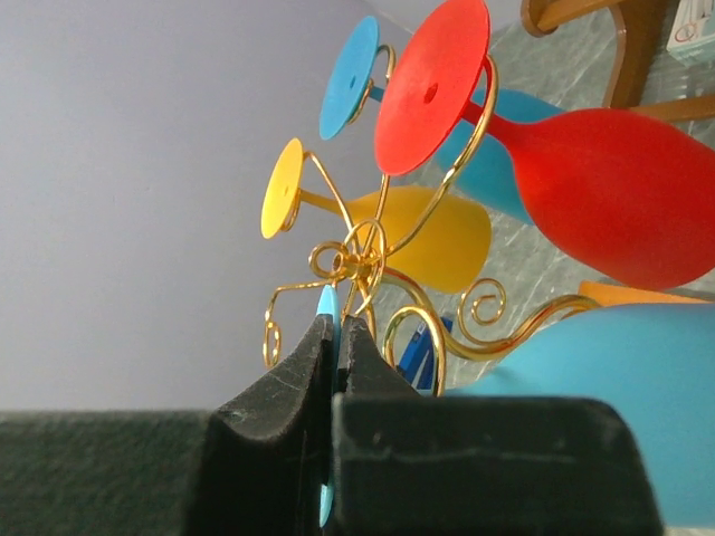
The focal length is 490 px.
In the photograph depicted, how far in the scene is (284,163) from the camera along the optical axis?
37.0 cm

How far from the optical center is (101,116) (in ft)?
2.281

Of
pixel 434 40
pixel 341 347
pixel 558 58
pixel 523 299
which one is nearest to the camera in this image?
pixel 341 347

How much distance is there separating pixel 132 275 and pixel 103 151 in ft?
0.613

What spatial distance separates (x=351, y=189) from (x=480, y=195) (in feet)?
1.822

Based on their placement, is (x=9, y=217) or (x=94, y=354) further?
(x=94, y=354)

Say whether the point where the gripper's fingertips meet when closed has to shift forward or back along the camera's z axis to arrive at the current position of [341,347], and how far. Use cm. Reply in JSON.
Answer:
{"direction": "back", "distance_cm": 3.7}

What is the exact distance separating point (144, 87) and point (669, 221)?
71.4 centimetres

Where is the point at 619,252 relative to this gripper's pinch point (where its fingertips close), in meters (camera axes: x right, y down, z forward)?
(0.135, -0.025, 0.090)

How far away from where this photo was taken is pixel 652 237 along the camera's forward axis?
23.0 cm

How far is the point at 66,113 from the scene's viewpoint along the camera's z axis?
67.6cm

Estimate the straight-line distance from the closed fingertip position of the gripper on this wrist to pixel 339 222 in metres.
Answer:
0.732

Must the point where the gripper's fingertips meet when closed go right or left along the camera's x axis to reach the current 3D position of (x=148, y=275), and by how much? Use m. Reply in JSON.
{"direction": "left", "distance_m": 0.321}

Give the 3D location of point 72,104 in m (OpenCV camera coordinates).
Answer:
(-0.401, -0.230, 0.678)

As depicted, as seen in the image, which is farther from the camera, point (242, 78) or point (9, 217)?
point (242, 78)

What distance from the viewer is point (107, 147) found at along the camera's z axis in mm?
705

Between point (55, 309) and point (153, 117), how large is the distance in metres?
0.317

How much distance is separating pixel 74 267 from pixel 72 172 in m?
0.137

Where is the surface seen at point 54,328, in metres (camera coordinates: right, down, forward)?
(-0.445, 0.089, 0.710)

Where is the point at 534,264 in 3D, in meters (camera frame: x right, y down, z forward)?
(0.211, -0.005, 0.574)

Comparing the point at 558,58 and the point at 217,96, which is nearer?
the point at 558,58

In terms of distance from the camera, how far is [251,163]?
795 millimetres

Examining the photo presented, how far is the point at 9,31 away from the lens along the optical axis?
63.7 cm

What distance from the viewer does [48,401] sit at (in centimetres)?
72.2

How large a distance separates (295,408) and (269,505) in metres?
0.025

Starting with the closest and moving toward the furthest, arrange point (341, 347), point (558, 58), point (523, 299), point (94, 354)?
point (341, 347)
point (523, 299)
point (558, 58)
point (94, 354)

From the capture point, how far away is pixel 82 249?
710 mm
